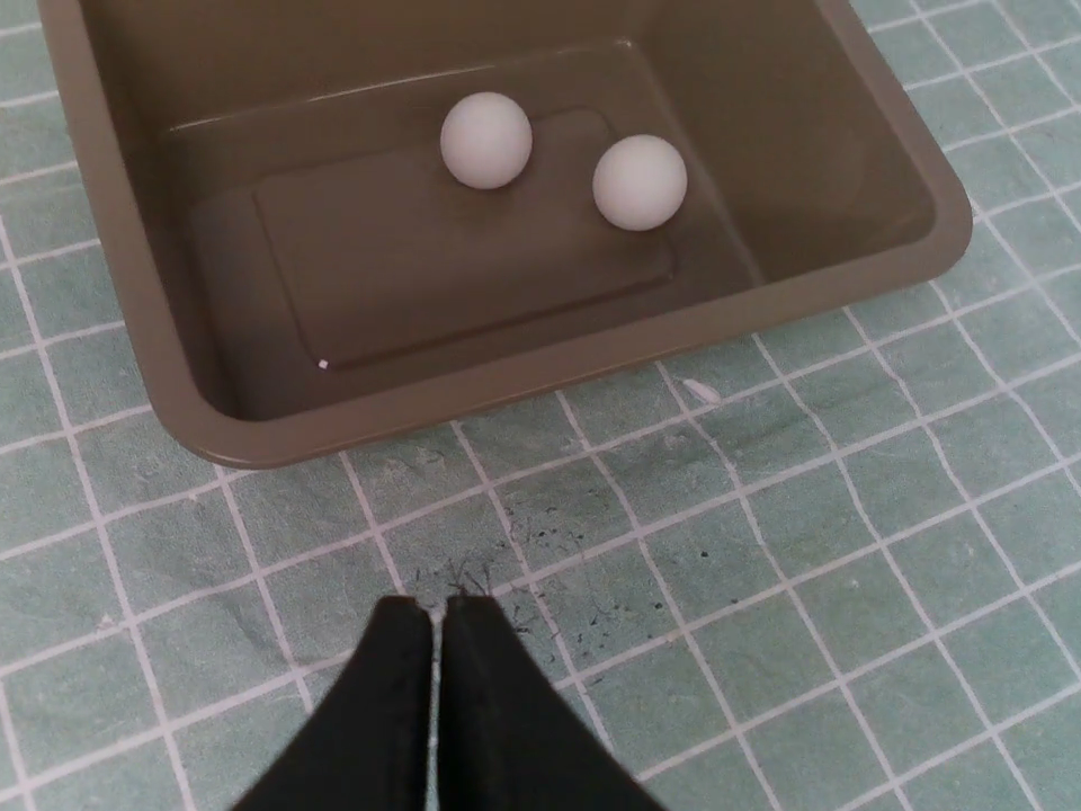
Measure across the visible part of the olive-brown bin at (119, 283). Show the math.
Physical size ≈ 30.6 cm
Edge pixels: (98, 234), (971, 234)
Size in pixels = 971 − 98 = 873 px
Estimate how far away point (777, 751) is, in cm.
37.3
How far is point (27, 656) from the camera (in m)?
0.35
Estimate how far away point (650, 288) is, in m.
0.45
